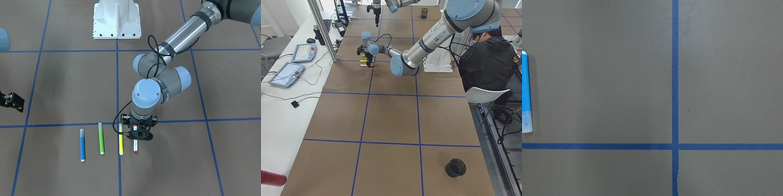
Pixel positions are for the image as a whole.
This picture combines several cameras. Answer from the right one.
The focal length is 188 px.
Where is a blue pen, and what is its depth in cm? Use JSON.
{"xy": [525, 93], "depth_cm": 30.1}
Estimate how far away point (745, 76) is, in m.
0.297
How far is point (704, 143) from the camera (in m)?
0.297
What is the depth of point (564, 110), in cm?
30.8
